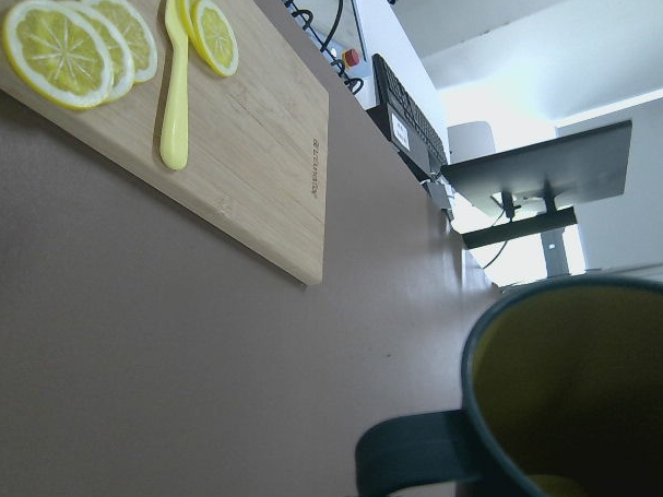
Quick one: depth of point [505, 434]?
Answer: approximately 0.16 metres
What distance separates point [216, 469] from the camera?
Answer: approximately 0.34 metres
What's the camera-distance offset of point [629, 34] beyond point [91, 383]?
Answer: approximately 1.91 metres
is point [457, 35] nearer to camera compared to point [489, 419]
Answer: nope
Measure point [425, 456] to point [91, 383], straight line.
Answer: approximately 0.22 metres
